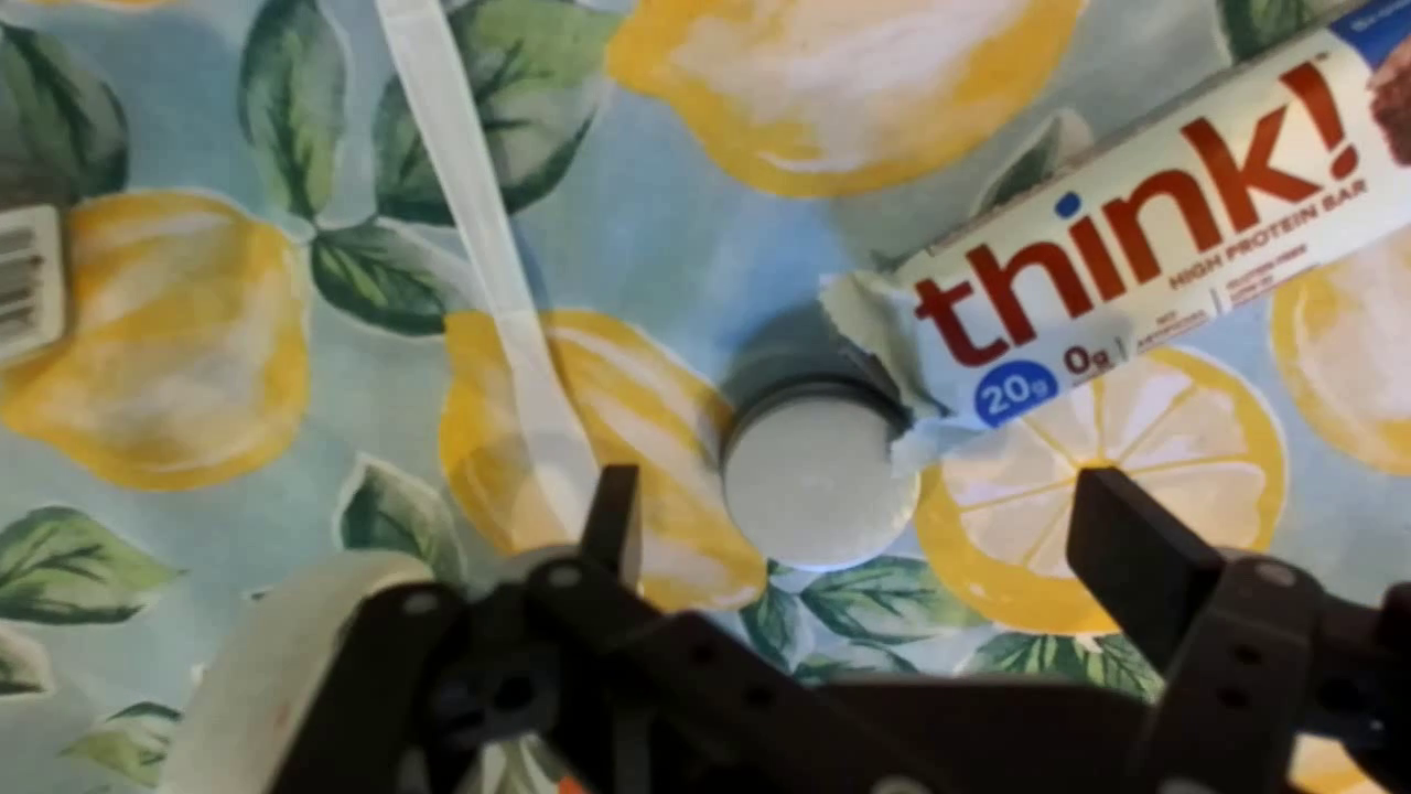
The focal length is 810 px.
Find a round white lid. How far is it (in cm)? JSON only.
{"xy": [820, 480], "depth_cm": 17.6}
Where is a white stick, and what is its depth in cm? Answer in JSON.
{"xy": [485, 222], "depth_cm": 16.7}
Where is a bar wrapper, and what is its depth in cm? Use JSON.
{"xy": [1145, 222], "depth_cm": 13.7}
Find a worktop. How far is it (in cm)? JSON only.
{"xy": [707, 242], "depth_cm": 16.5}
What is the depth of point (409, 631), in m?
0.10
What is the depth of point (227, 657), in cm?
13.4
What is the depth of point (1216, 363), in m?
0.17
